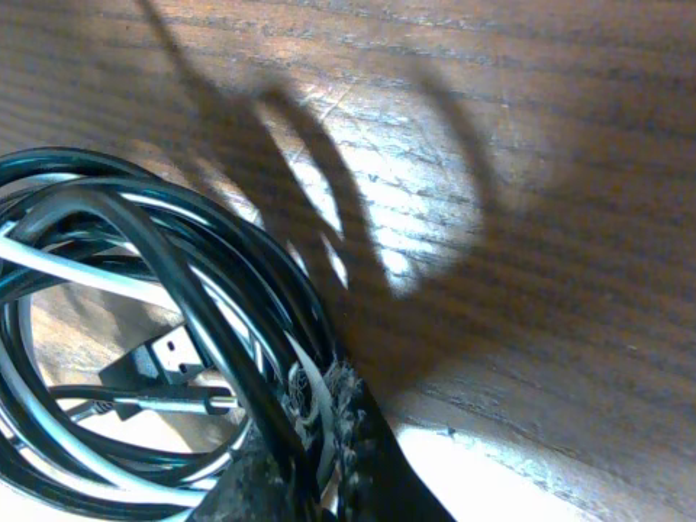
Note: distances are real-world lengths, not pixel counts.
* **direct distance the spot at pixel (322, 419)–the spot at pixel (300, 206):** 3.9 centimeters
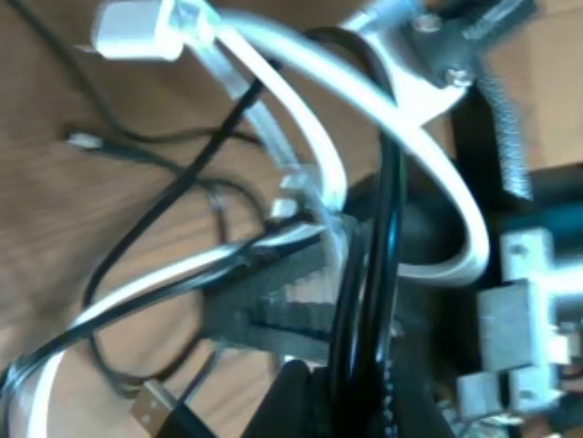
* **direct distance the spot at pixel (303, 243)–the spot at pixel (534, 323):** 7.3 centimeters
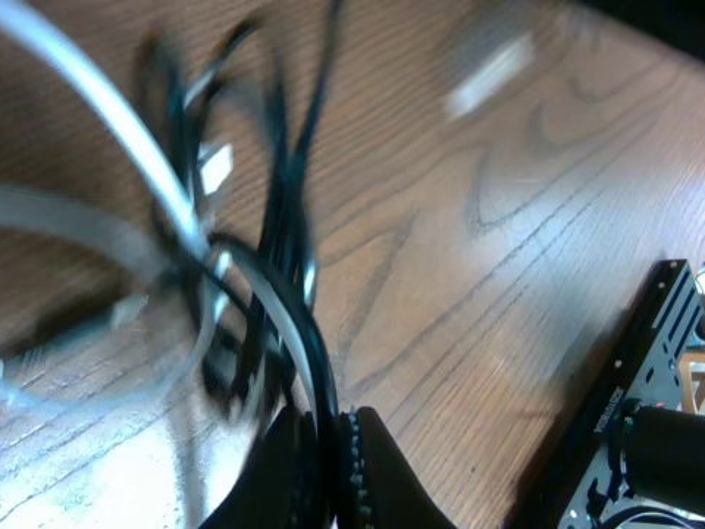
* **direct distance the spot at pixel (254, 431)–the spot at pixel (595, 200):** 33.8 centimeters
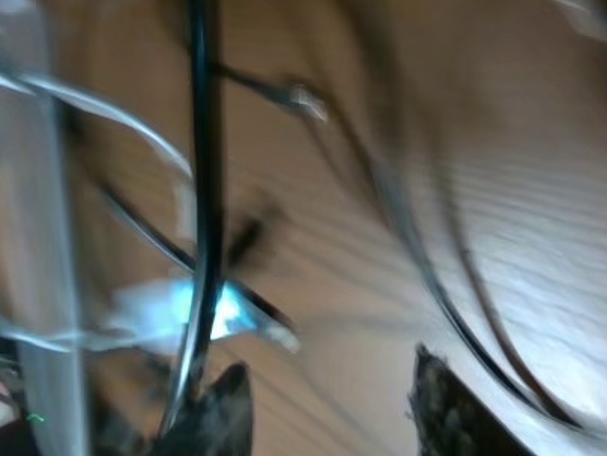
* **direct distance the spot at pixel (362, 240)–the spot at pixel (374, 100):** 5.5 centimeters
